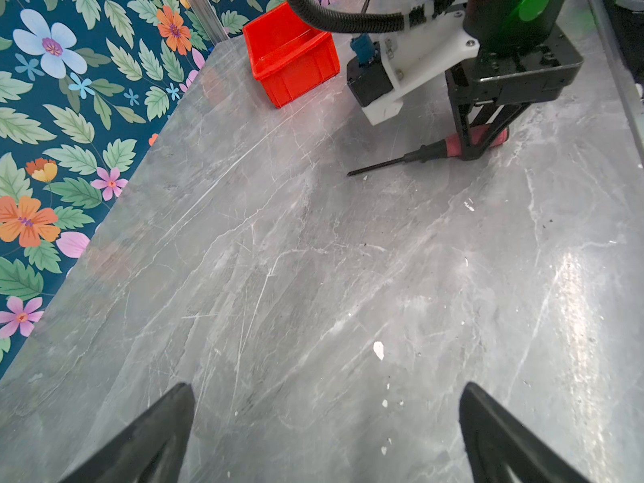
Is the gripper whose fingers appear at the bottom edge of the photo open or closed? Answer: The gripper at the bottom edge is open, with its two fingers apart.
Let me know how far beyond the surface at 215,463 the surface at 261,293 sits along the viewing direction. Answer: 63 millimeters
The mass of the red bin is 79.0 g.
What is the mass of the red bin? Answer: The mass of the red bin is 79.0 g.
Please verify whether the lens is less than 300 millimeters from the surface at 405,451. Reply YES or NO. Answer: YES
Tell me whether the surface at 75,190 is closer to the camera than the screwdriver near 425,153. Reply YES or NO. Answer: NO
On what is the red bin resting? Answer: The red bin is resting on the grey marbled surface.
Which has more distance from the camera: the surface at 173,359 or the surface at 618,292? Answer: the surface at 173,359
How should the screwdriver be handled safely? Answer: The screwdriver should be held by its handle, with the tip directed away from people.
